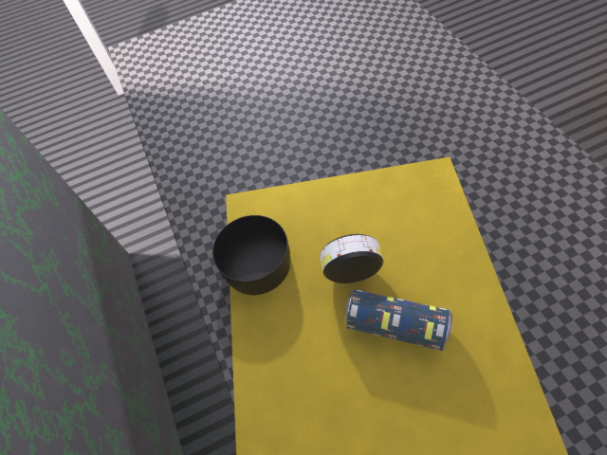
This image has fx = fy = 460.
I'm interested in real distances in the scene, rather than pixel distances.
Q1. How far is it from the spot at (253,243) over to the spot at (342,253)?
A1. 174 mm.

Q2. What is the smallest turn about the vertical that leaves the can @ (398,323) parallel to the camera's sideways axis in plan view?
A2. 16 degrees.

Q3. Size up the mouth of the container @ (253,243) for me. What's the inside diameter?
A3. 108 mm.

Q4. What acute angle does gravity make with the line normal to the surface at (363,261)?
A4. 90 degrees.

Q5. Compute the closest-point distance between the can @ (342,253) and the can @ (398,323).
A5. 24 mm.

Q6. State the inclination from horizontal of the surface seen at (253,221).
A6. 89 degrees.

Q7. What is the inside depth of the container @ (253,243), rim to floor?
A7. 46 mm.

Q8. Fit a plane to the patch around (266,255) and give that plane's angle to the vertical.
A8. 90 degrees.

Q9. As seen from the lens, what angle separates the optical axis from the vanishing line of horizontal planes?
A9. 57 degrees.

